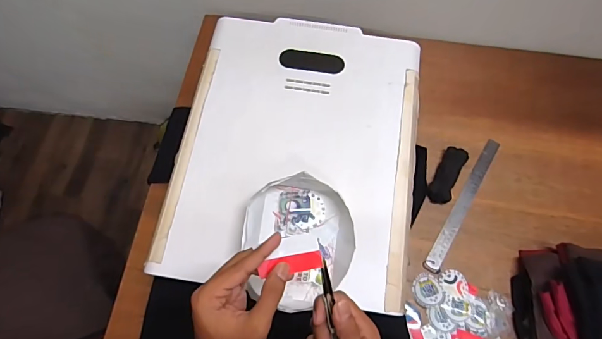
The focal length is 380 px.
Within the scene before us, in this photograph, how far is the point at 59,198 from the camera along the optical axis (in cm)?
164.2

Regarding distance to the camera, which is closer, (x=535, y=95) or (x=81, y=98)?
(x=535, y=95)

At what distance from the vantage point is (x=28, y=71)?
5.526 feet

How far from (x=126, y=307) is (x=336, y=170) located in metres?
0.468

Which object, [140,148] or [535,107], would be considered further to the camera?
[140,148]

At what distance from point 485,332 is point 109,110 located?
1748 mm

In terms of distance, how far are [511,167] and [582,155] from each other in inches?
6.35

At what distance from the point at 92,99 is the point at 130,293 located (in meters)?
1.342

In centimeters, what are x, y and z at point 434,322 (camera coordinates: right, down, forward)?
(24.8, 28.5, 69.7)

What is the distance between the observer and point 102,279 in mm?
1104

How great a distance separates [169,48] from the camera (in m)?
1.695

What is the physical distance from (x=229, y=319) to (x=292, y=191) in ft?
0.941

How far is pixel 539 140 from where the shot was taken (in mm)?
837

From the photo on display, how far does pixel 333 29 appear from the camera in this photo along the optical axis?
0.739 metres

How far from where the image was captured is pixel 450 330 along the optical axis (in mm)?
690

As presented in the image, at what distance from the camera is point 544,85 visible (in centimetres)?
89.1

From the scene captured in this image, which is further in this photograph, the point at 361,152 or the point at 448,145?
the point at 448,145

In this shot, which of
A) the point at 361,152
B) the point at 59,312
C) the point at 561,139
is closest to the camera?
the point at 361,152

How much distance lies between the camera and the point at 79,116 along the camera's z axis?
1.792 meters

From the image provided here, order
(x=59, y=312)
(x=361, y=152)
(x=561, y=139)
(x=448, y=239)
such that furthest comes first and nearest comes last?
1. (x=59, y=312)
2. (x=561, y=139)
3. (x=448, y=239)
4. (x=361, y=152)

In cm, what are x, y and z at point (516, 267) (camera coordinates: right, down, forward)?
(42.2, 19.2, 73.6)

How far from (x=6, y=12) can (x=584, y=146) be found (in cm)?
199.7

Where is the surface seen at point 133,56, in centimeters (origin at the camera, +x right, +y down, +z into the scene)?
(-74.4, -50.0, 166.3)
